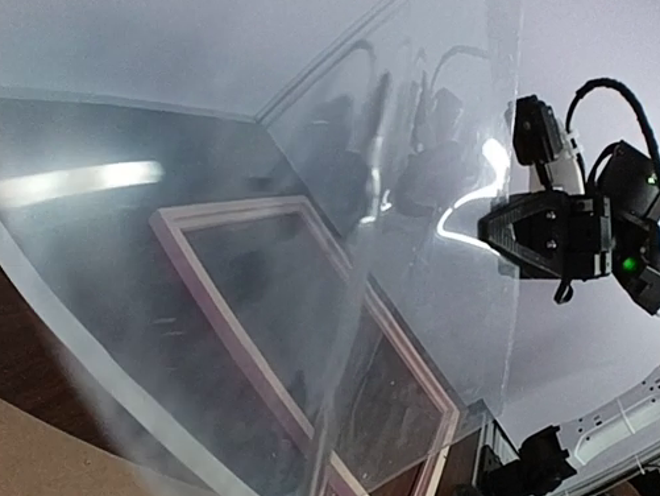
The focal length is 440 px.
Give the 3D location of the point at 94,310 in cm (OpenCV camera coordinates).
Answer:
(-18.5, 4.6, 31.2)

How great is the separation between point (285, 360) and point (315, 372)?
43 millimetres

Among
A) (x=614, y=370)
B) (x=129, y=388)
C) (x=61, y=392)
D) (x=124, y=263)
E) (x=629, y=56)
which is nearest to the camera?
(x=61, y=392)

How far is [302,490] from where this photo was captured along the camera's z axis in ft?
1.183

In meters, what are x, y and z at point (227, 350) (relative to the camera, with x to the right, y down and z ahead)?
(-0.099, 0.096, 0.407)

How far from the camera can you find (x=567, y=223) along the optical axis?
296 mm

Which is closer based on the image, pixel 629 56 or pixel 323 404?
pixel 323 404

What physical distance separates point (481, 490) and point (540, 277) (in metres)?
0.467

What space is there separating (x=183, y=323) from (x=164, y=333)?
2.8 cm

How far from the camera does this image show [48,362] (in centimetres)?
25.5

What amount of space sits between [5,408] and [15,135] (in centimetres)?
25.4

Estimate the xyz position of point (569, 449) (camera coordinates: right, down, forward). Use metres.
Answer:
(0.336, 0.283, 0.517)

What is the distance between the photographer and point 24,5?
12.03 inches

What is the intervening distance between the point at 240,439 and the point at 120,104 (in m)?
0.418

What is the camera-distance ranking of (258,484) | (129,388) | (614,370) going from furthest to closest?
(614,370), (258,484), (129,388)

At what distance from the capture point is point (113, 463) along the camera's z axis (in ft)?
0.806

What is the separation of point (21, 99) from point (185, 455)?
375mm

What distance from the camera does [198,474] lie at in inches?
11.44

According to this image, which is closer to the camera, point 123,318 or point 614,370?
point 123,318

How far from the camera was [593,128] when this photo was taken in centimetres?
65.0

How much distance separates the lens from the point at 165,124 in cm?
55.7

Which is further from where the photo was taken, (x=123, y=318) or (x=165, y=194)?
(x=165, y=194)

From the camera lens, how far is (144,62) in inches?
19.58
